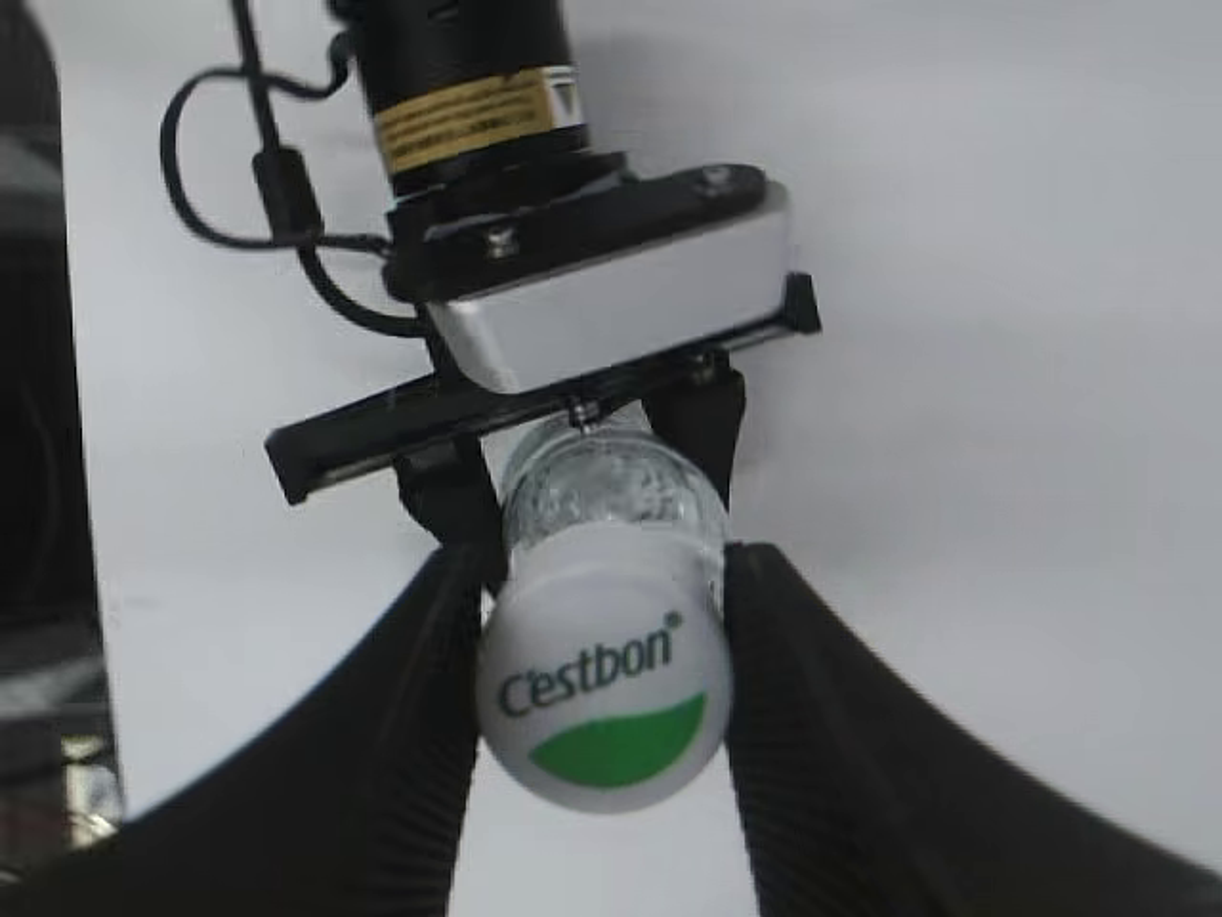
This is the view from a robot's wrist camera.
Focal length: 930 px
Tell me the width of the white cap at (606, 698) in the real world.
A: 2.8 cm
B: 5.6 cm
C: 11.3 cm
A
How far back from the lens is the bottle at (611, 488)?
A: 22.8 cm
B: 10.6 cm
A
